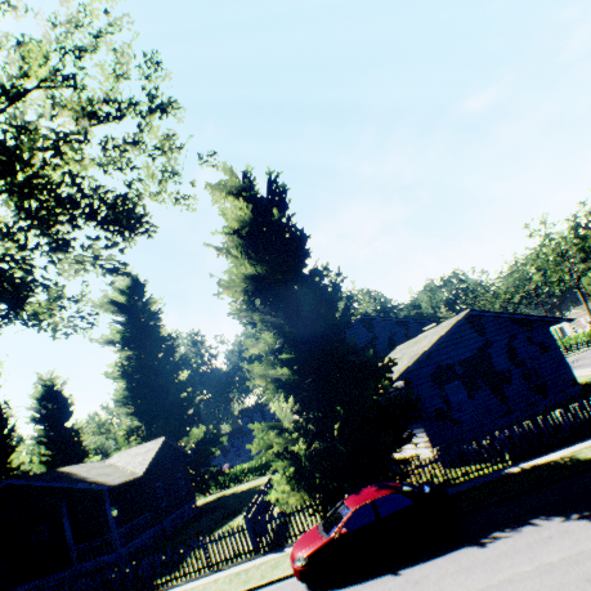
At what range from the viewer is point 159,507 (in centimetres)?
2708

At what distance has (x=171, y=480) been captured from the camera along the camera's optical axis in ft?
102

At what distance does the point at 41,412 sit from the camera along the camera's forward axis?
39580 mm

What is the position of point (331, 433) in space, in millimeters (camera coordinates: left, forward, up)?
(-1307, 15218, -5216)

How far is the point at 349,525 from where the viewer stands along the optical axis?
11.1 m

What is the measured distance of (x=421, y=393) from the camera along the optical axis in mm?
20291

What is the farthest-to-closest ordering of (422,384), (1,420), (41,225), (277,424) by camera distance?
(1,420)
(422,384)
(277,424)
(41,225)

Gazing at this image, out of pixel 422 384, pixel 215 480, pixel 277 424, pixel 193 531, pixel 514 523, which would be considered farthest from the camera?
pixel 215 480

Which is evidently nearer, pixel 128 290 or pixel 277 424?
pixel 277 424

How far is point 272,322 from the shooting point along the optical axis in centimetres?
1814

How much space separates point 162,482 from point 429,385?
21.0 meters

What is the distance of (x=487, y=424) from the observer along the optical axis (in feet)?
67.8

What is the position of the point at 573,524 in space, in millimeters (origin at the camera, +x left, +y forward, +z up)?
(-6373, 9608, -5325)

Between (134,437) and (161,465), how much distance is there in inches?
374

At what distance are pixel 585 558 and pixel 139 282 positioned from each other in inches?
1634

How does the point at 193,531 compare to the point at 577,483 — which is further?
the point at 193,531

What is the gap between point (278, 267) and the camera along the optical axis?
1680cm

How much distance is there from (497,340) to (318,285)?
11.7 m

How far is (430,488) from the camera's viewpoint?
12.0m

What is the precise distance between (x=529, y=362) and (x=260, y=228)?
18.5 metres

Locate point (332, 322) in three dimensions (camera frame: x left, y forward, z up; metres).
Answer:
(-1.40, 16.15, -1.13)

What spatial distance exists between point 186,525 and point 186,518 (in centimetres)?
318

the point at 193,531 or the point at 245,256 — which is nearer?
the point at 245,256
